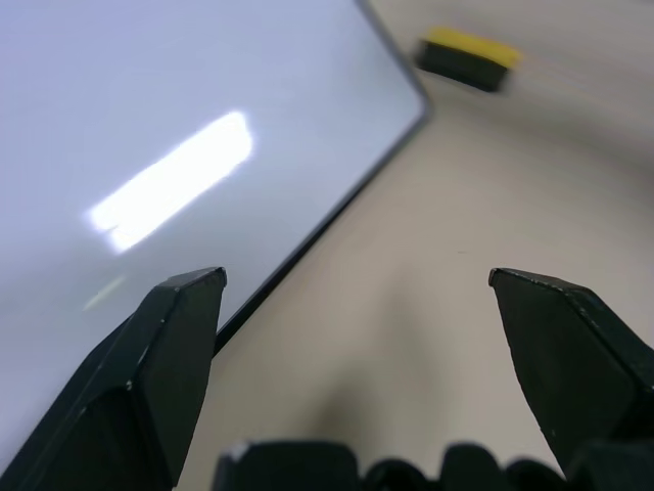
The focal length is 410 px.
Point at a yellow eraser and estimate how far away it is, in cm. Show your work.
Position in the image: (492, 50)
Edge pixels: (430, 31), (519, 60)
Span in pixels = sqrt((519 - 430)^2 + (60 - 31)^2) = 94 px
Real span ≈ 6.7 cm
Distance from the camera = focal length * real span / span in pixels = 410 * 6.7 / 94 = 29.2 cm
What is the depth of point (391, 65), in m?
0.218
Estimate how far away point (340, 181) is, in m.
0.178
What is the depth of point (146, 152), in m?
0.134
